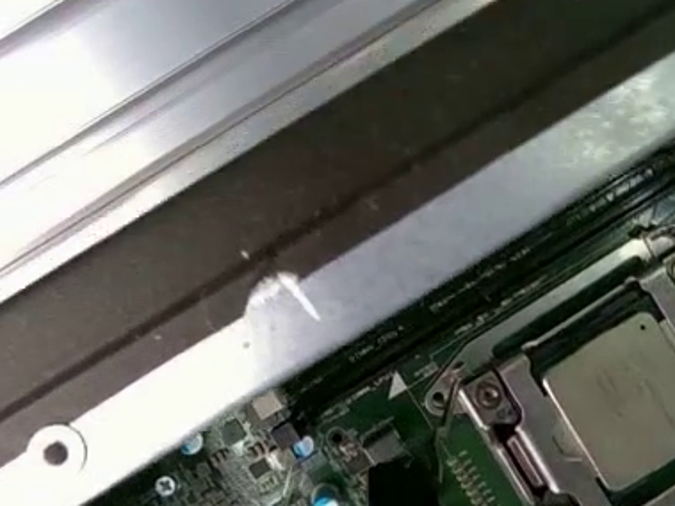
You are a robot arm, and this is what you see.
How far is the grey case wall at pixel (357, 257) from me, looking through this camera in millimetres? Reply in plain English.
Close to 61 millimeters.

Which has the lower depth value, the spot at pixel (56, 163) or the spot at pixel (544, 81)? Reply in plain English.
The spot at pixel (544, 81) is closer.

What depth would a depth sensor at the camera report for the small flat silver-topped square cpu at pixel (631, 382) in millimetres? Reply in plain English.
The small flat silver-topped square cpu at pixel (631, 382) sits about 207 millimeters away.

